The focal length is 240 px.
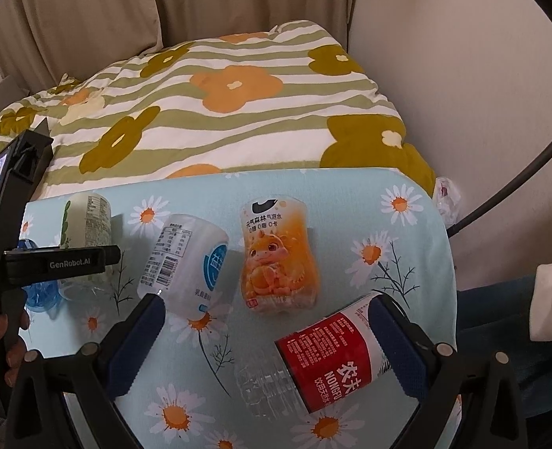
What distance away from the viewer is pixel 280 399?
0.163m

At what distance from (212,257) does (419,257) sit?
205 mm

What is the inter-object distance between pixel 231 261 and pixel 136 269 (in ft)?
0.351

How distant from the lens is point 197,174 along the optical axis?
0.430 metres

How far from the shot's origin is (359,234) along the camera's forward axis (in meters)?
0.242

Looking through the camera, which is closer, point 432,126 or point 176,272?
point 176,272

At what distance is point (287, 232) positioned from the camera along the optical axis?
0.598 ft

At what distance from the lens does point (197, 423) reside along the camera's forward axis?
15.4 cm

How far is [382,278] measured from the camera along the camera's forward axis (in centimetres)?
21.9

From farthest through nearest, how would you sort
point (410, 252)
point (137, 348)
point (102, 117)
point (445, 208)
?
1. point (102, 117)
2. point (445, 208)
3. point (410, 252)
4. point (137, 348)

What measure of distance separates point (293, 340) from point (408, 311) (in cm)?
12.8

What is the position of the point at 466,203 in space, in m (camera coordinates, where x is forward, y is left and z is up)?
(0.516, -0.529, 0.060)

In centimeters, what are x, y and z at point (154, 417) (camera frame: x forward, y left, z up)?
(15.3, 11.2, -18.2)

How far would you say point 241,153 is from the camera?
0.436 metres

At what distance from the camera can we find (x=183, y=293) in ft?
0.531

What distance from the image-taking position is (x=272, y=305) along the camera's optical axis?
163mm

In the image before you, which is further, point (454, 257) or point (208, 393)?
point (454, 257)

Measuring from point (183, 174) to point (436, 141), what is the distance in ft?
2.391

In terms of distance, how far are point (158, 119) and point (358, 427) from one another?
744mm

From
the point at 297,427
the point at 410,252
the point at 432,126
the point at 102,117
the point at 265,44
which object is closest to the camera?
the point at 297,427

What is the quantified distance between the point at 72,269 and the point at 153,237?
0.122 metres

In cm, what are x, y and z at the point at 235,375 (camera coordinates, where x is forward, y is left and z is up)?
(17.9, 3.4, -13.1)

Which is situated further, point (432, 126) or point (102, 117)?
point (102, 117)
